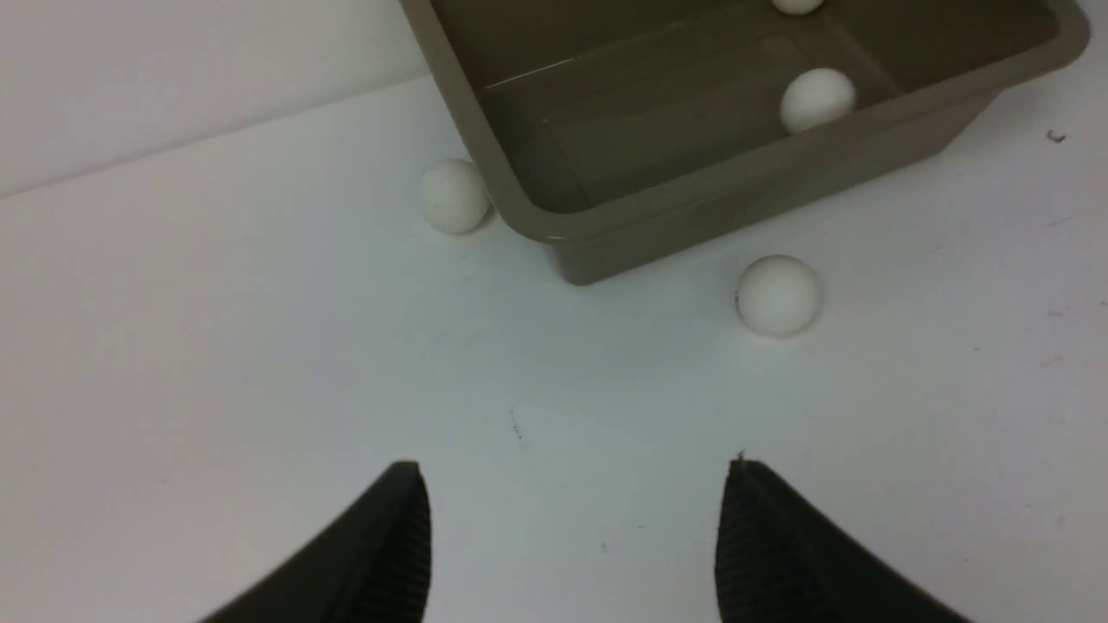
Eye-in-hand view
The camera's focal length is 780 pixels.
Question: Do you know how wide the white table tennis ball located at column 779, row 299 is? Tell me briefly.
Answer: Close to 1.6 inches.

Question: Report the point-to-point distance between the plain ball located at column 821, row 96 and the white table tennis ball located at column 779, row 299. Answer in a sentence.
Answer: I'd say 5.0 inches.

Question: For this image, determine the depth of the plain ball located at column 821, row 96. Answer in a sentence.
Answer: The depth is 17.0 inches.

